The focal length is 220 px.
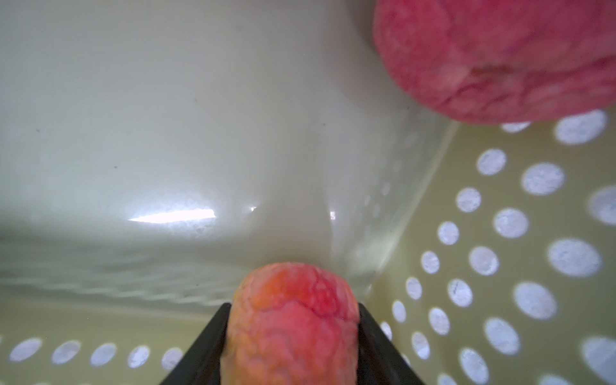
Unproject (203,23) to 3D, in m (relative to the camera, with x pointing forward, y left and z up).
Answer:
(0.073, 0.030, 0.053)

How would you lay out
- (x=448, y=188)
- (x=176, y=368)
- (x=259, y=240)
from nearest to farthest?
(x=176, y=368)
(x=448, y=188)
(x=259, y=240)

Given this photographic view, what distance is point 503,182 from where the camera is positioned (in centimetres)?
6.9

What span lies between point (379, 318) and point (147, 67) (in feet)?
0.474

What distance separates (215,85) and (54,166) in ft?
0.224

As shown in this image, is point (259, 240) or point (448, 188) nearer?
point (448, 188)

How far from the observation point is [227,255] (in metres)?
0.112

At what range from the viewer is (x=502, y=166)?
7.0 cm

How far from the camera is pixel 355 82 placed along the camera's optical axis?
0.284 ft

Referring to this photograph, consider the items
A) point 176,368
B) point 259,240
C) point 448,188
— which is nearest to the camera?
point 176,368

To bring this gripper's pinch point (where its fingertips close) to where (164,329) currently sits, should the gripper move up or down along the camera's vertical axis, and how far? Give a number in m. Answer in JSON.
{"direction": "down", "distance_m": 0.018}

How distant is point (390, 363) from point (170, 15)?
0.397 feet

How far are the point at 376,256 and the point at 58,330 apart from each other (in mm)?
159

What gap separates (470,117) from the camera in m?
0.060

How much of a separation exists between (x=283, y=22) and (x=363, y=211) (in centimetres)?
8.3

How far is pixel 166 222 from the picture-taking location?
10.0cm

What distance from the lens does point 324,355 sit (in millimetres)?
67

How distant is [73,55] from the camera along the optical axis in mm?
70

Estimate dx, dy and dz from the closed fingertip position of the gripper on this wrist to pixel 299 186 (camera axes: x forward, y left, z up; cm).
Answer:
(0.6, -0.2, 5.3)

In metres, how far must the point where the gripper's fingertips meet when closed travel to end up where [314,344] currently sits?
0.029

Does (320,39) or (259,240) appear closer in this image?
(320,39)

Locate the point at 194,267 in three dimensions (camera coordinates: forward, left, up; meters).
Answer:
(0.112, 0.052, -0.036)

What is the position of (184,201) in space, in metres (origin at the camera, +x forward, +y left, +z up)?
(0.097, 0.049, -0.004)

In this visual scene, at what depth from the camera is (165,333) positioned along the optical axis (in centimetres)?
11.5

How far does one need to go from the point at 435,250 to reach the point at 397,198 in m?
0.026

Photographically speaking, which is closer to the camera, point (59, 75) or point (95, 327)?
point (59, 75)

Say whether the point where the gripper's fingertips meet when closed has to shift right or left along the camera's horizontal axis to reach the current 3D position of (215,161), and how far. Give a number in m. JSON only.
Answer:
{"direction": "left", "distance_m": 0.034}
